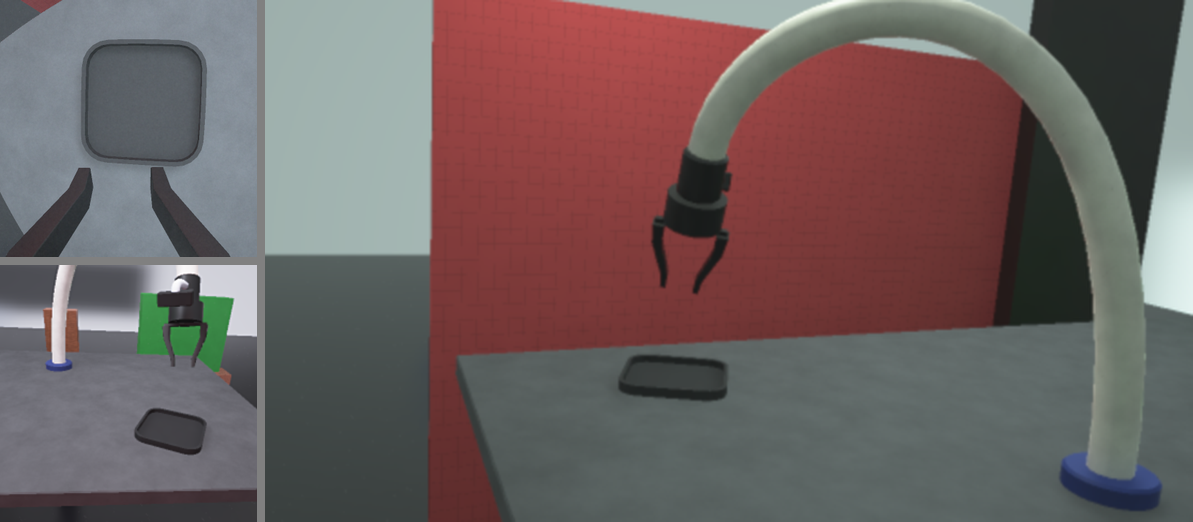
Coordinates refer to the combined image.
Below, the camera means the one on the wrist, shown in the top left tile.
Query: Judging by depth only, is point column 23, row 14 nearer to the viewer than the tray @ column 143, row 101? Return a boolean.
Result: false
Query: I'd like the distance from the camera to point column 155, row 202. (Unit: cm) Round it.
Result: 11cm
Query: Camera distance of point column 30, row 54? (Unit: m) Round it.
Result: 0.26m
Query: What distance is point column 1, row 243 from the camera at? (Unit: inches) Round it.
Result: 43in
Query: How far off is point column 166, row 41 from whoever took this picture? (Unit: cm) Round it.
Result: 22cm
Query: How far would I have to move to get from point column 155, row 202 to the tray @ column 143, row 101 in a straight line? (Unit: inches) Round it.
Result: 6in
